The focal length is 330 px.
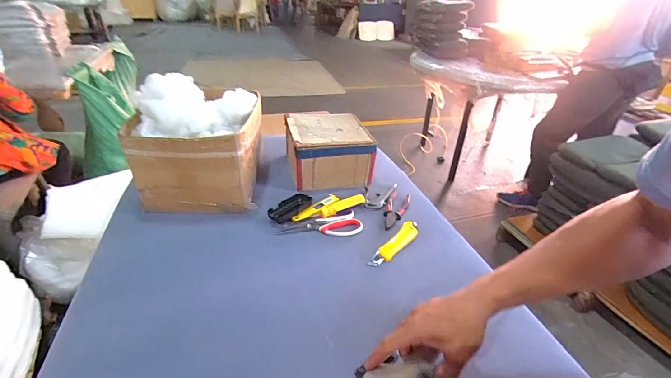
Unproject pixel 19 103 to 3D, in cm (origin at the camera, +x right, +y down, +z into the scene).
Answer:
(-134.8, -36.3, 140.2)

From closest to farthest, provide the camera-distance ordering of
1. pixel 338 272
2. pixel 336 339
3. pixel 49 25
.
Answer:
pixel 336 339 → pixel 338 272 → pixel 49 25

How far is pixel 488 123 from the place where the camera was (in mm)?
2209

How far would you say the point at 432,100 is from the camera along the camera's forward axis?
2746 mm

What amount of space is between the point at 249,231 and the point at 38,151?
1.364 metres

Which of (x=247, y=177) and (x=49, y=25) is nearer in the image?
(x=247, y=177)

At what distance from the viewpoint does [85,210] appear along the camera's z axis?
4.735 ft

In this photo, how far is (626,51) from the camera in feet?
5.151

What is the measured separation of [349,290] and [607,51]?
196.2 centimetres

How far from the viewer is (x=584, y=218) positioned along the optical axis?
379mm

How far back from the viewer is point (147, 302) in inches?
22.21

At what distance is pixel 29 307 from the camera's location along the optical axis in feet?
3.762

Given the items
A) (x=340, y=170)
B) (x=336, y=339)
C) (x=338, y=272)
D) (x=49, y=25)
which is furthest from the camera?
(x=49, y=25)

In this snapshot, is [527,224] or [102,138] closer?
[527,224]

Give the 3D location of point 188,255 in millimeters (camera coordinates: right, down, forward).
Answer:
(-291, 130, 648)

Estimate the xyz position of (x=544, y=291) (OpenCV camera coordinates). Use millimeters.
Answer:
(235, 115, 370)

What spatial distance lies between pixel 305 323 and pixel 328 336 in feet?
0.140

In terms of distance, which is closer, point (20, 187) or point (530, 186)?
point (20, 187)

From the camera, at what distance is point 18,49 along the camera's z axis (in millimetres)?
1918

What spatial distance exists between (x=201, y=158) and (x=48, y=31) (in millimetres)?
2100

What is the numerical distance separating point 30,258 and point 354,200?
4.289 feet

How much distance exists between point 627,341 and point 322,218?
4.671 ft

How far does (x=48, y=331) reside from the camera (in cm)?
125.1
